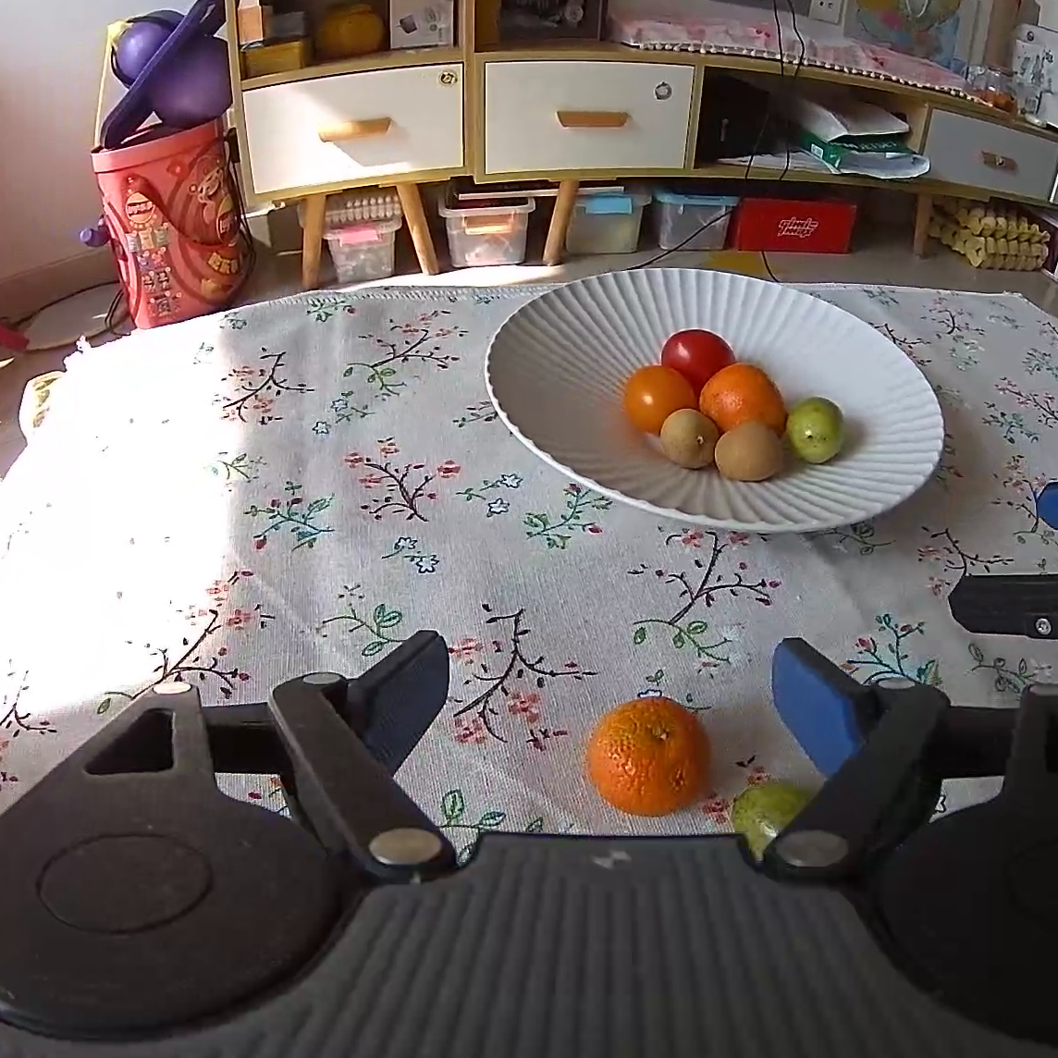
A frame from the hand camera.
Operator: Before I pick it up, is the smaller kiwi @ 747,454 wider than 0.061 metres? True or false?
Robot: false
Operator: Calculate the distance from the smaller kiwi @ 747,454 to the ribbed white plate @ 562,358. (Unit: meters)
Robot: 0.105
Operator: Report the depth value at the glossy red tomato @ 695,350. (Unit: meters)
Robot: 0.315
Operator: Which one is more distant from the lens: the smaller kiwi @ 747,454 or the ribbed white plate?
Robot: ribbed white plate
